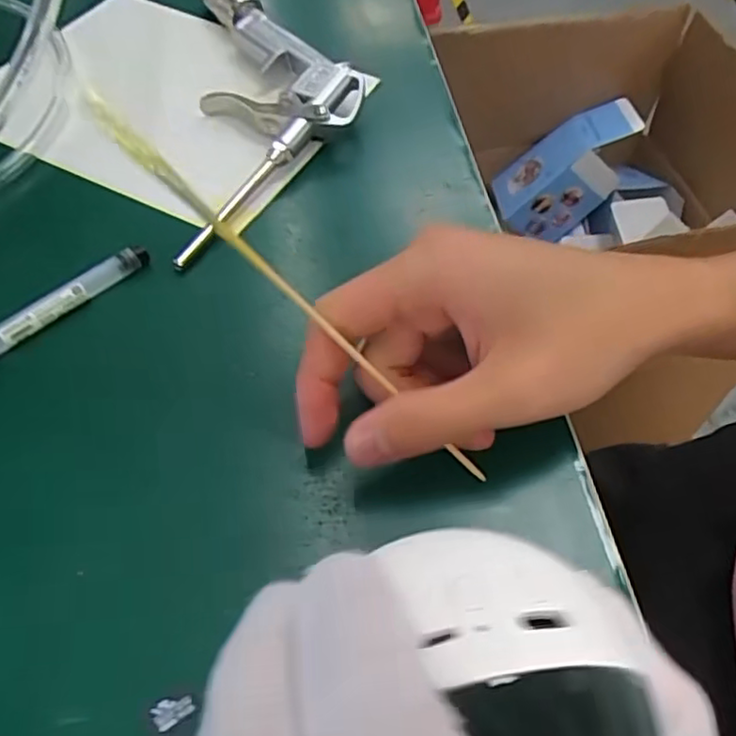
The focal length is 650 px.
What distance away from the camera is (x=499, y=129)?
3.268 ft

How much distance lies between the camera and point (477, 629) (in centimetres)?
10.9

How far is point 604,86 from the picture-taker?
956 millimetres

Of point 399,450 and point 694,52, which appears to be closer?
point 399,450

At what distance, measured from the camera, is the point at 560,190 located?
0.983 m

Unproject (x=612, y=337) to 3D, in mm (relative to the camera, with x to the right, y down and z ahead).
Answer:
(81, -10, 208)

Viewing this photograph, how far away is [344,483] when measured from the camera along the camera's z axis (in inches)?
9.42

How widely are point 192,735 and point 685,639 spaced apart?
0.296 m

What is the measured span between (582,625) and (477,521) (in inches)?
5.41

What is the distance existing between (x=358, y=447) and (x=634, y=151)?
103.8cm

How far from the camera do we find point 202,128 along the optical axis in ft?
1.189

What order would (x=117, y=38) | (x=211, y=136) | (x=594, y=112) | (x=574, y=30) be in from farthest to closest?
(x=594, y=112) → (x=574, y=30) → (x=117, y=38) → (x=211, y=136)

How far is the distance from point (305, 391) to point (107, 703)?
4.39 inches

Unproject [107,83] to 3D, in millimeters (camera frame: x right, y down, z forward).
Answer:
(-154, -170, 396)

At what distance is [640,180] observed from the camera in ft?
3.429

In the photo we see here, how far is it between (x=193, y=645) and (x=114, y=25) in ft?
1.229

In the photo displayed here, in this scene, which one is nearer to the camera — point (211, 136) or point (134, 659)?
point (134, 659)

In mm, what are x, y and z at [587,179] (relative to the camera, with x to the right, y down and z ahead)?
(342, -291, 973)

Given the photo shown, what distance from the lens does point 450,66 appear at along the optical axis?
2.864 ft

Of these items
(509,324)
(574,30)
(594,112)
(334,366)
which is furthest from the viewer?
(594,112)

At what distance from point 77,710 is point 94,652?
0.052ft

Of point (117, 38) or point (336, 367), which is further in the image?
point (117, 38)

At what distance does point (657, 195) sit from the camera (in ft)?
3.238
